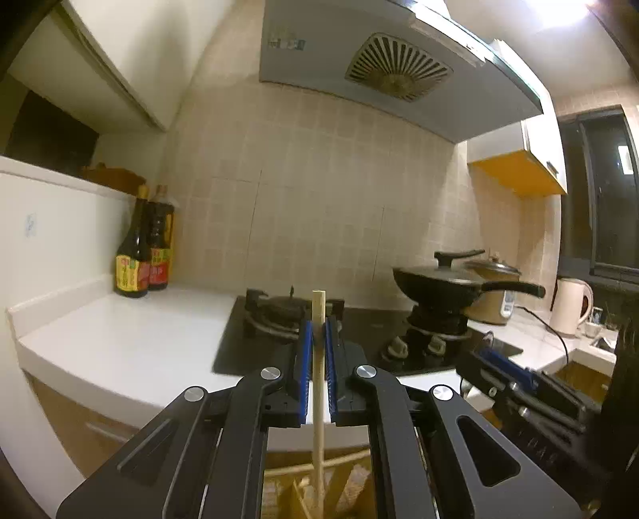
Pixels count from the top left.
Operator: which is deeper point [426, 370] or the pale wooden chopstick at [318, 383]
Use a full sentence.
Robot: Of the two, point [426, 370] and the pale wooden chopstick at [318, 383], the farther is point [426, 370].
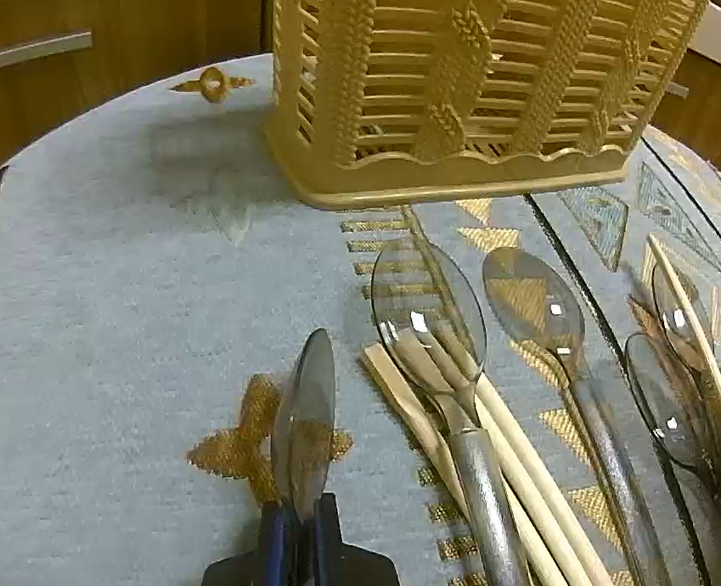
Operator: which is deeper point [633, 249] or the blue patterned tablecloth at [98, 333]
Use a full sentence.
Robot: Of the two, point [633, 249] and the blue patterned tablecloth at [98, 333], the farther is point [633, 249].
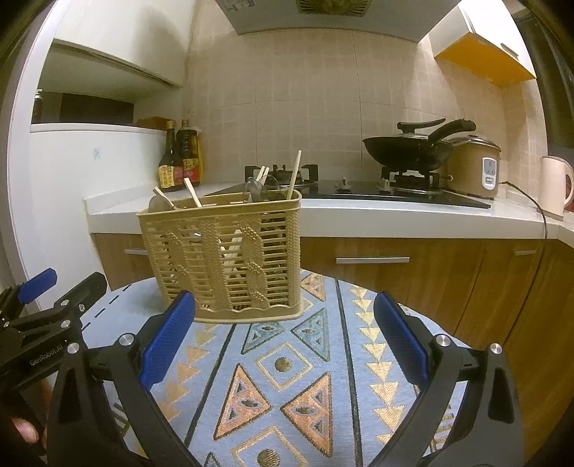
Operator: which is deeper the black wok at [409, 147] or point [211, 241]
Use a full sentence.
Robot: Of the two, the black wok at [409, 147] and point [211, 241], the farther is the black wok at [409, 147].
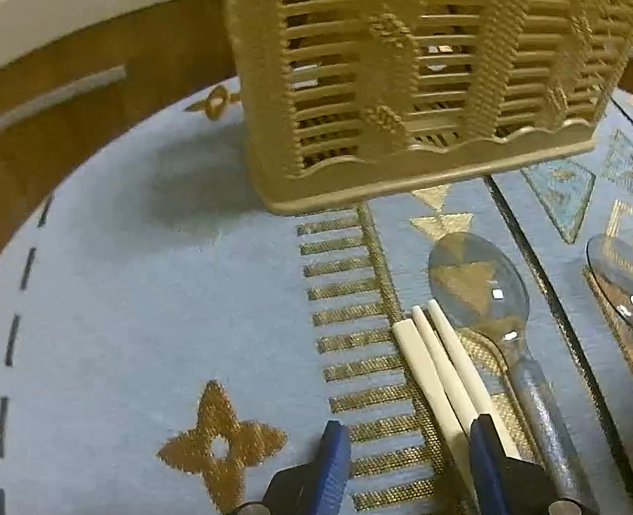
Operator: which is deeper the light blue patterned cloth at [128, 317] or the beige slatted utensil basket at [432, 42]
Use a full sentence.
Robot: Of the two, the light blue patterned cloth at [128, 317] and the beige slatted utensil basket at [432, 42], the farther is the light blue patterned cloth.
